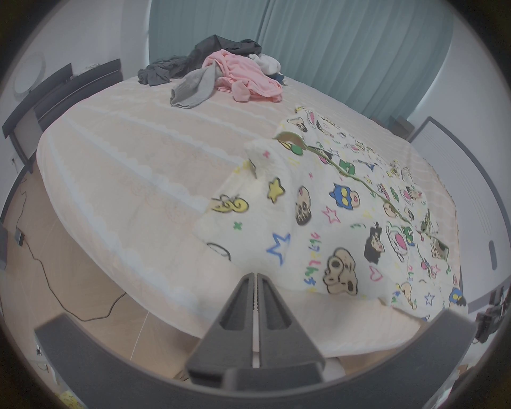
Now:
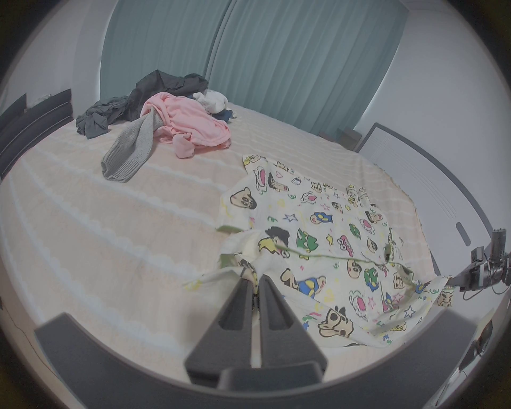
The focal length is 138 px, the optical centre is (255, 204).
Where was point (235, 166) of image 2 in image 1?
[286, 113]
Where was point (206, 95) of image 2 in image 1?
[261, 57]
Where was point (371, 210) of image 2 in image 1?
[412, 187]
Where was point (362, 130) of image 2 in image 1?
[415, 122]
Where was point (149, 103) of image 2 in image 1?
[211, 58]
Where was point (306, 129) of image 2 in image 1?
[358, 110]
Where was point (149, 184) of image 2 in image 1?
[211, 111]
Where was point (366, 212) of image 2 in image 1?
[406, 186]
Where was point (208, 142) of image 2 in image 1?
[262, 92]
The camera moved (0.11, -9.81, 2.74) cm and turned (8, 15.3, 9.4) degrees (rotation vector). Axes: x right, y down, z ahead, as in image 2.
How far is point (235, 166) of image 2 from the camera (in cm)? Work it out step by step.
In image 1: (286, 113)
Lens distortion: too large to triangulate
Depth: about 30.9 cm
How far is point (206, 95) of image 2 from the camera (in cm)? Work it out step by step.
In image 1: (261, 57)
Lens distortion: too large to triangulate
Depth: about 37.1 cm
